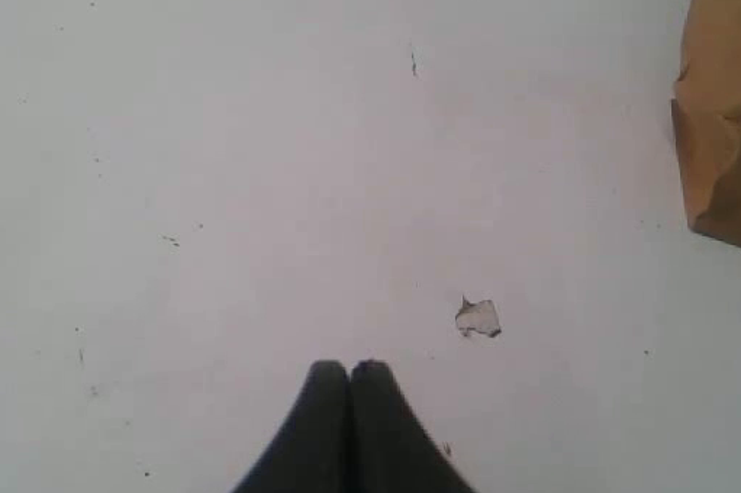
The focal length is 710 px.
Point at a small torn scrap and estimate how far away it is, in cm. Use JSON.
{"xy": [476, 316], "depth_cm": 31.9}
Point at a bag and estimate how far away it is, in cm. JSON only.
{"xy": [740, 89], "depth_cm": 36.2}
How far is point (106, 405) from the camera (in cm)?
25.8
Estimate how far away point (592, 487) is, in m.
0.267
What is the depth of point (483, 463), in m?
0.266
